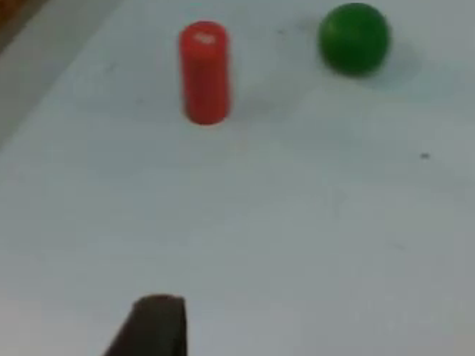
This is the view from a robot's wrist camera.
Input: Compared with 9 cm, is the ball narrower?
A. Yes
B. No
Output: A.
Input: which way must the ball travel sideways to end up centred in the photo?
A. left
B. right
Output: A.
